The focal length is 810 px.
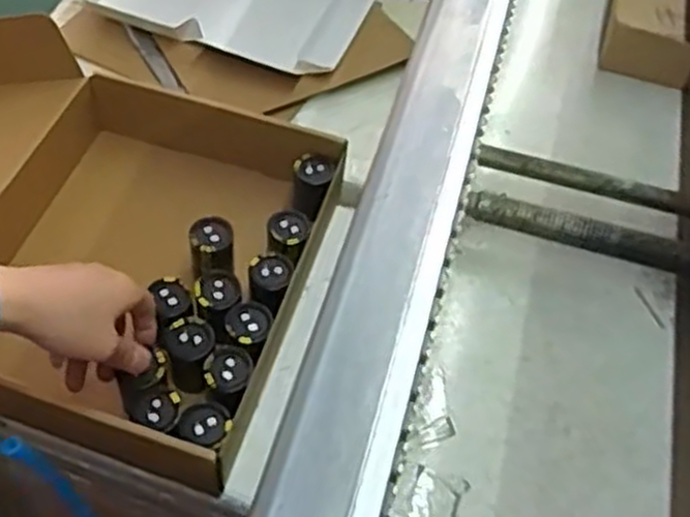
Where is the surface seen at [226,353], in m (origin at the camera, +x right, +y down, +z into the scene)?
(-0.084, 0.066, 0.572)

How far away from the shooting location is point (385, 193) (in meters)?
0.421

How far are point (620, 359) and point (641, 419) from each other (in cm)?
4.0

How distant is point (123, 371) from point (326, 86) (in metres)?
0.366

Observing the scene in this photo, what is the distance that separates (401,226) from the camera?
0.410 meters

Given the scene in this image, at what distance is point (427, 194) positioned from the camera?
42.3 centimetres

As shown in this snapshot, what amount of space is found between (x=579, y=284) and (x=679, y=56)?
0.227m

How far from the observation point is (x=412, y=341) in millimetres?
380

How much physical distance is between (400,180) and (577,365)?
0.172 m

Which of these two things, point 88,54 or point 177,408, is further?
point 88,54

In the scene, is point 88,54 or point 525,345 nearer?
point 525,345

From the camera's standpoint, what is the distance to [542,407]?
0.490 meters

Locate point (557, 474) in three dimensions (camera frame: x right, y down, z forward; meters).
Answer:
(0.113, 0.115, 0.467)

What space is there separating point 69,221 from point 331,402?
41.8cm

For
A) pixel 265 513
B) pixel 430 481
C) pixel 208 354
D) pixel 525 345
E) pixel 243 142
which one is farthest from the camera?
pixel 243 142

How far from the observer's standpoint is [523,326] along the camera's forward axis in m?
0.522

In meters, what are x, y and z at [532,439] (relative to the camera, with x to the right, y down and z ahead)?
(0.102, 0.100, 0.477)

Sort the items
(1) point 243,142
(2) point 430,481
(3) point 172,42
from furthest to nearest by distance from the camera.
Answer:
(3) point 172,42 → (1) point 243,142 → (2) point 430,481

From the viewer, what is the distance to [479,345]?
0.509 m

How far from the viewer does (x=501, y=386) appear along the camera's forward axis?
494 millimetres

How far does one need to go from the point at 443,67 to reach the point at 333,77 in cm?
31.1

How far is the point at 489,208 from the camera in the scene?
0.529m

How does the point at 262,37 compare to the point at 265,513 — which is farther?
the point at 262,37
